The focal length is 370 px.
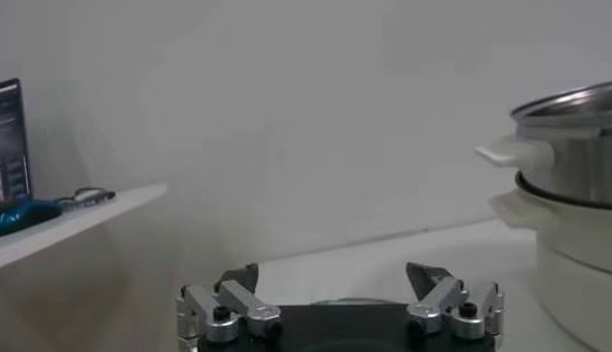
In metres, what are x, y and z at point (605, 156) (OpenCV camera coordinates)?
(0.216, -0.014, 0.259)

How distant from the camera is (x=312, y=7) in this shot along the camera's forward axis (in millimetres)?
654

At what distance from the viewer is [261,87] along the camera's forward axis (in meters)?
0.695

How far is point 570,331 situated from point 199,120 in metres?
0.651

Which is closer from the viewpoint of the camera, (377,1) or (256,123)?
(377,1)

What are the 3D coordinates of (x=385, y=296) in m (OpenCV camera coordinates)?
(0.111, 0.167, 0.509)

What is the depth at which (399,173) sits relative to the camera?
2.251 feet

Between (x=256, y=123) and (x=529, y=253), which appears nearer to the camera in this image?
(x=529, y=253)

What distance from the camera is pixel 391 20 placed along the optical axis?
2.091ft

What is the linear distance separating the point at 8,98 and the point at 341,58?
63.4cm

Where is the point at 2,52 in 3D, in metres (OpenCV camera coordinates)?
(-0.615, -0.251, 0.764)

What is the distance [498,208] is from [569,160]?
92 mm

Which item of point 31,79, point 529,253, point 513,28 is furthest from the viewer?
point 31,79

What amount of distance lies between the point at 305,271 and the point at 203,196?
0.865 feet

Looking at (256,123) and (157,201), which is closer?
(256,123)

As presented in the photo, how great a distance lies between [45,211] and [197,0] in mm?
438

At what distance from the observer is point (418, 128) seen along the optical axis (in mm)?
665

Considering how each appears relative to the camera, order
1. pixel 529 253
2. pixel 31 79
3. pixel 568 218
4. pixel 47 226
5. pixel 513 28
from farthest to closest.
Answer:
pixel 31 79, pixel 513 28, pixel 529 253, pixel 47 226, pixel 568 218

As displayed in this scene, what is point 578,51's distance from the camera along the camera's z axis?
1.965 feet

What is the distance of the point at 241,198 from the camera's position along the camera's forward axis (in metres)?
0.743

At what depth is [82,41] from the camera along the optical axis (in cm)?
73.4

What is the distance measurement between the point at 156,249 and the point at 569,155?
0.753m

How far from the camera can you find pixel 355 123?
680mm
